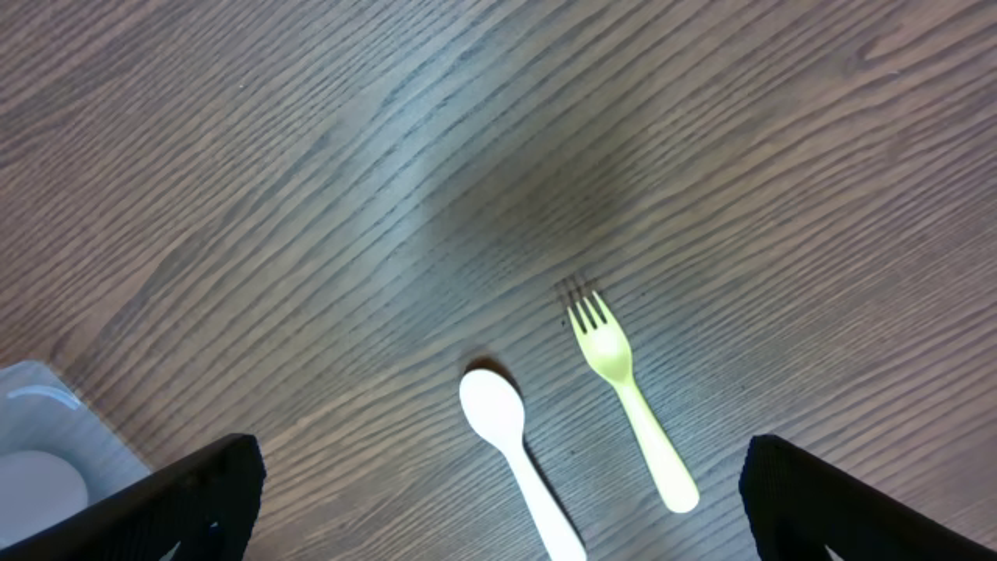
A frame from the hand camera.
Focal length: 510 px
side-to-side offset of the fork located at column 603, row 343 from fingertips
[A] 60 mm right
[B] 60 mm left
A
How much more forward travel do the fingers need to be level with the fork?
[A] 169 mm
[B] 55 mm
[C] 116 mm
[D] 80 mm
A
